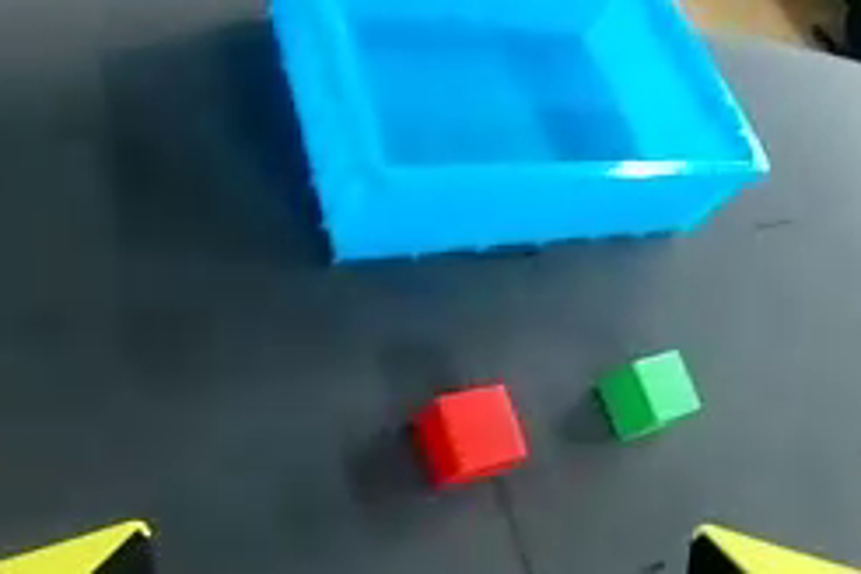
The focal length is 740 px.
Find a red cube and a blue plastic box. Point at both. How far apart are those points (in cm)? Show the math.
Red cube: at (467, 428), depth ≈ 26.9 cm
Blue plastic box: at (505, 85), depth ≈ 41.2 cm
Gap across the image ≈ 16.7 cm
Depth gap = 41.2 − 26.9 = 14.3 cm
Total distance = √(gap across the image² + depth gap²) = √(16.7² + 14.3²) = 22.0 cm
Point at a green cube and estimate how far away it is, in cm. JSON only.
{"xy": [645, 393], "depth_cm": 30.7}
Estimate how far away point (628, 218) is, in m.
0.365
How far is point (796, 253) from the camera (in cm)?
44.7
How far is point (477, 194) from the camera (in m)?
0.293
